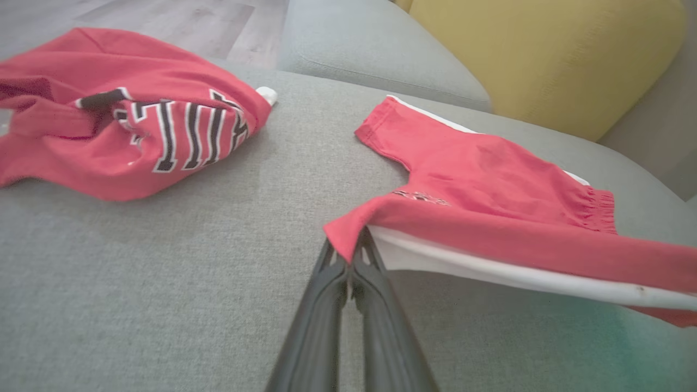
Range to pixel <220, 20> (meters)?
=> About 1.544 meters
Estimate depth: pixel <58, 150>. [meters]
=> About 0.156 meters
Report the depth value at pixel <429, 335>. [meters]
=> About 0.186 meters
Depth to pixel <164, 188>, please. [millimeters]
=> About 186 millimeters
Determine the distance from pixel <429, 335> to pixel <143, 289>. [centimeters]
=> About 18.9 centimeters
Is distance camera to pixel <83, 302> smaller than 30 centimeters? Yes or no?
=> Yes
